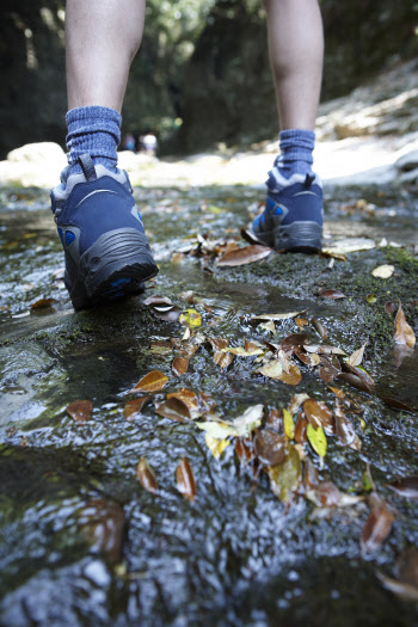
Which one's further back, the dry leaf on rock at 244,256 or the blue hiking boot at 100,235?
dry leaf on rock
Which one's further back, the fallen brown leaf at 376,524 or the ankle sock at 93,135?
ankle sock
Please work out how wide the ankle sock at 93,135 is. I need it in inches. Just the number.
3.1
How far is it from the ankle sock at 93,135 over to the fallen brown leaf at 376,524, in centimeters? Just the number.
45.9
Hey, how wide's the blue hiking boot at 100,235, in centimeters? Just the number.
8.7
